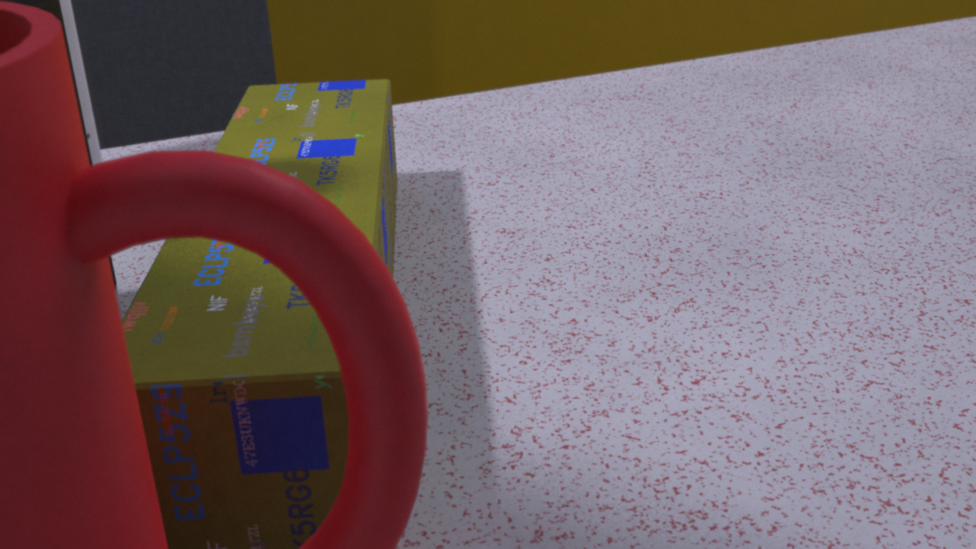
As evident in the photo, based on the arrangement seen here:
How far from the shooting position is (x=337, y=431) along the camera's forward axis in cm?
17.9

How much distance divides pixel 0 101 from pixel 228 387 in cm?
8.2

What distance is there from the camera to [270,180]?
11.5 centimetres

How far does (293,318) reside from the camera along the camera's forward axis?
193 millimetres

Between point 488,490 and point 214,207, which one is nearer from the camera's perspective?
point 214,207

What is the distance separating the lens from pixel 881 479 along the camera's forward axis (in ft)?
0.666

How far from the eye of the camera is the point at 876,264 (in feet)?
0.952

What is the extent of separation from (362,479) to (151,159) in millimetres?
46

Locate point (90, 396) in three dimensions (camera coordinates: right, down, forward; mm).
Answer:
(-45, 14, 118)

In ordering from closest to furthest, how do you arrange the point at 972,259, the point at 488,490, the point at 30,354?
the point at 30,354
the point at 488,490
the point at 972,259

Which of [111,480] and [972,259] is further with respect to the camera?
[972,259]

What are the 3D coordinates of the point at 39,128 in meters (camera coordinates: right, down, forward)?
(-0.045, -0.015, 0.107)

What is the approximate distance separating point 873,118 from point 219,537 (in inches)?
12.51

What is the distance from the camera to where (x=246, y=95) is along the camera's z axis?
0.333m

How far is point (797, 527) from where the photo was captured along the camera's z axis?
0.626ft

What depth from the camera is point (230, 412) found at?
176 mm

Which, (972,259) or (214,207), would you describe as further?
(972,259)

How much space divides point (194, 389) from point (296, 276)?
0.064m

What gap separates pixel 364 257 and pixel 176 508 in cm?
8.7

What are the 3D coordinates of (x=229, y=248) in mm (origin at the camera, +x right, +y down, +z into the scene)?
(-55, -5, 223)

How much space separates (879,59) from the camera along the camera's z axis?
1.619 ft

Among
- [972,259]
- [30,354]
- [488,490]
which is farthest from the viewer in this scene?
[972,259]
